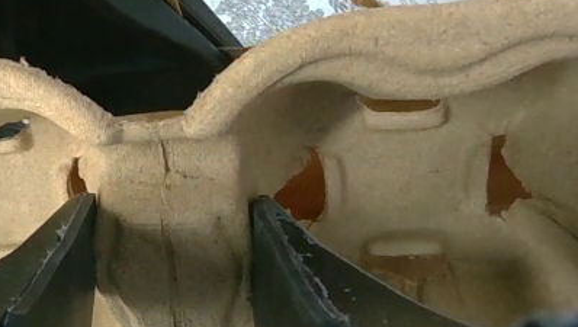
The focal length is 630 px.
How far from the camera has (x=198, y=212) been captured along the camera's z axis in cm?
13.0

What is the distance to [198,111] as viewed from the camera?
12.4 centimetres

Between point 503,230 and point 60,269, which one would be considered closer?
point 60,269

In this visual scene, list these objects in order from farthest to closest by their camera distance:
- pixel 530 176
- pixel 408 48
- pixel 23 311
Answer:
pixel 530 176
pixel 408 48
pixel 23 311

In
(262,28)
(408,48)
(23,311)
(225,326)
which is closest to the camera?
(23,311)

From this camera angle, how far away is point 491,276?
6.62 inches

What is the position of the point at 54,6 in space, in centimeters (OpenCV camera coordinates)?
(-6.1, -4.1, 15.4)

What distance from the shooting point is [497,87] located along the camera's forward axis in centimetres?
15.4

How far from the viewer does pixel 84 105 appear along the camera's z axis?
0.395 ft

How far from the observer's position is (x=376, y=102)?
155 millimetres

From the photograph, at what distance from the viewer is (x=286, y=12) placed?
557 mm

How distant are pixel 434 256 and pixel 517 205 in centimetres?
2.4

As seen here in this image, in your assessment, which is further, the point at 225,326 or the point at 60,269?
the point at 225,326

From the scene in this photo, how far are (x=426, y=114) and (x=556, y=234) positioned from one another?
41mm

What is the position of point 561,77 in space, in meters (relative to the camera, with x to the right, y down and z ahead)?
(0.057, -0.018, 0.144)

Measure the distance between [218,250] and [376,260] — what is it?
0.058m

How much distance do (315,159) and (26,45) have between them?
8.2 cm

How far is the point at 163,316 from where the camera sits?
0.453 ft

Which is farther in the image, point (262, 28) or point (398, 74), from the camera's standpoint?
point (262, 28)

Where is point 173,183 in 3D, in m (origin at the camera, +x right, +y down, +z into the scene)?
(-0.024, 0.004, 0.128)

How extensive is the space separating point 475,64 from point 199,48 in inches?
3.31

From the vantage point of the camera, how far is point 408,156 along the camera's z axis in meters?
0.162

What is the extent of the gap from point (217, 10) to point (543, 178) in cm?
47.4
